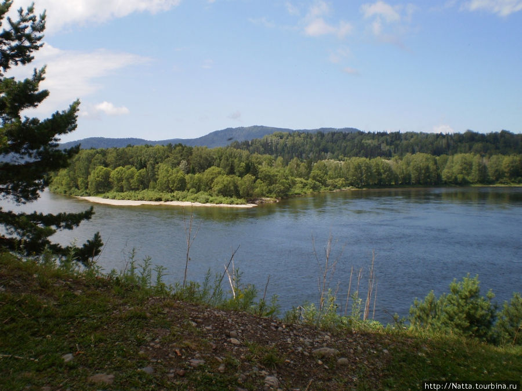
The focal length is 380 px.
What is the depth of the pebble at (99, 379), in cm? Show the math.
Opposite edges: (88, 378), (113, 379)
Physical size ~ 23.9 cm
Size in the image = sqrt((113 - 88)**2 + (379 - 378)**2) = 25 px
Distance = focal length * physical size / size in the image = 380 * 23.9 / 25 = 363.3 cm
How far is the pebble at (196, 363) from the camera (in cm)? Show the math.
Opposite edges: (189, 361), (204, 362)
Physical size ~ 16.2 cm
Size in the image = sqrt((204 - 189)**2 + (362 - 361)**2) = 15 px
Distance = focal length * physical size / size in the image = 380 * 16.2 / 15 = 410.4 cm
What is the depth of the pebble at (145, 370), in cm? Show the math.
Opposite edges: (139, 370), (154, 370)
Physical size ~ 15.1 cm
Size in the image = 154 - 139 = 15 px
Distance = focal length * physical size / size in the image = 380 * 15.1 / 15 = 382.5 cm
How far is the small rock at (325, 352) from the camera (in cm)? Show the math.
Opposite edges: (311, 352), (338, 352)
Physical size ~ 33.1 cm
Size in the image = 338 - 311 = 27 px
Distance = focal length * physical size / size in the image = 380 * 33.1 / 27 = 465.9 cm
